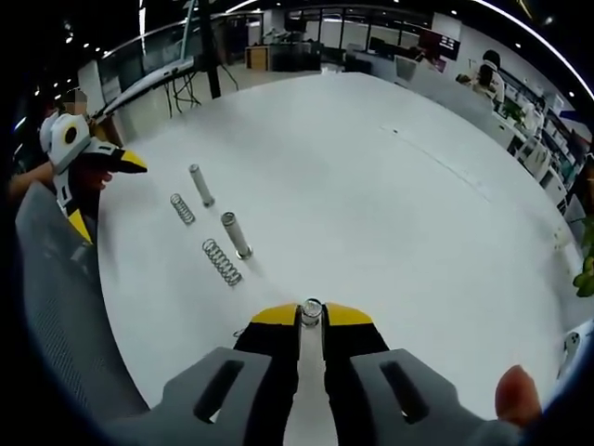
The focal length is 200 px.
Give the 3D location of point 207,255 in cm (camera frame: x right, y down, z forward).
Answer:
(-10.0, 3.5, 18.5)

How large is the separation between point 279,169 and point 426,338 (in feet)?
0.891

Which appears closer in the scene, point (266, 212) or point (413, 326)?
point (413, 326)

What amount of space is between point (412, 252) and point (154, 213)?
1.087ft

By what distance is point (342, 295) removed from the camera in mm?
166

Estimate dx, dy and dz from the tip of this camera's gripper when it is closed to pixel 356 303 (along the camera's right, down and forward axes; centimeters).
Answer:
(4.3, 1.1, 3.5)

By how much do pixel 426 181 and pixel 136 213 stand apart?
0.453 m

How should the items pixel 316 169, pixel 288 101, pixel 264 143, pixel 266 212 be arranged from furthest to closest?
pixel 288 101 > pixel 264 143 > pixel 316 169 > pixel 266 212

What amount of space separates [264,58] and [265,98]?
4695 mm

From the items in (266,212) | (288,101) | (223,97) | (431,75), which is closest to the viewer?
(266,212)

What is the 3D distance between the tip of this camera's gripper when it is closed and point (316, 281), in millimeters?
49

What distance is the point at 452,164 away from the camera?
1.042 ft

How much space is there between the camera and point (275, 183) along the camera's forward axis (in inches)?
9.88

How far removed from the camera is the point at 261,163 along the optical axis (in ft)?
0.909

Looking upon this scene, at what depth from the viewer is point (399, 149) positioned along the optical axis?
325 mm

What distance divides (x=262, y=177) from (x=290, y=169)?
0.042 m

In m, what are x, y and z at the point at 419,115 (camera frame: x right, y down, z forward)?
(0.368, -0.335, 0.481)

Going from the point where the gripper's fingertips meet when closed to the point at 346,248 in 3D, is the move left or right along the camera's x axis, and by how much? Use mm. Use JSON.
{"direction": "right", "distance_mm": 39}

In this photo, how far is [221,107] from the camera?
1.442ft

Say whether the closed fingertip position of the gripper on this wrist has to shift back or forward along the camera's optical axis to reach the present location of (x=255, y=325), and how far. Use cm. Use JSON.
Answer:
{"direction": "back", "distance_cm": 4.3}

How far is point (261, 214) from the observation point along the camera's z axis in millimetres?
219

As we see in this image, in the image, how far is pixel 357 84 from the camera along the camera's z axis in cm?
63.2

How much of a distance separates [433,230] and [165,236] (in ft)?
1.091

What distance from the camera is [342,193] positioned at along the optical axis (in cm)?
24.3

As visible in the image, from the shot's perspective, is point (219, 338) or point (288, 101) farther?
point (288, 101)

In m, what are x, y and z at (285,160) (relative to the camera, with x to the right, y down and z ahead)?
(-0.028, -0.091, 0.282)

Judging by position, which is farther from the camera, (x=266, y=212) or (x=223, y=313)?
(x=266, y=212)
